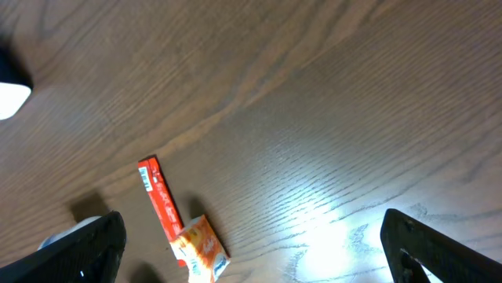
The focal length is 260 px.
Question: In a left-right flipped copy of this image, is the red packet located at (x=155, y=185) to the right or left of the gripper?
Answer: Right

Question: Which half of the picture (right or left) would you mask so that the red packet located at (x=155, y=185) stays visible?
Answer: Right

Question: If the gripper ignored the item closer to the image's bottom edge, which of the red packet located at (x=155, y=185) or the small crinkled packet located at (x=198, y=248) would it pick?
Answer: The red packet

